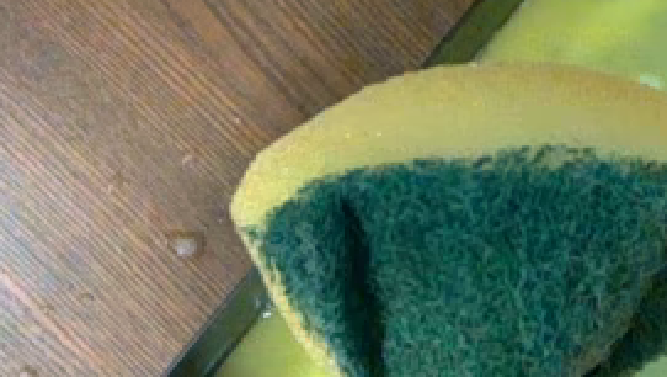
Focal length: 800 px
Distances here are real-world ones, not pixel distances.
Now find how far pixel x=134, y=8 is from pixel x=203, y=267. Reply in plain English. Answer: Roughly 90 mm in a straight line.
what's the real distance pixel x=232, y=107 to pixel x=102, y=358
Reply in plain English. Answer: They're about 93 mm apart.
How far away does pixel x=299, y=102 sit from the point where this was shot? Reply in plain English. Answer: Its depth is about 276 mm.
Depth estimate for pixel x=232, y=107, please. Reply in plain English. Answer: Maybe 279 mm.
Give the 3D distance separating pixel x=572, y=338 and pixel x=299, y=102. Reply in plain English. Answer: My estimate is 214 mm.
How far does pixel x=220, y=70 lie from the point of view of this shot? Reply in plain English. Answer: 280 mm, roughly.
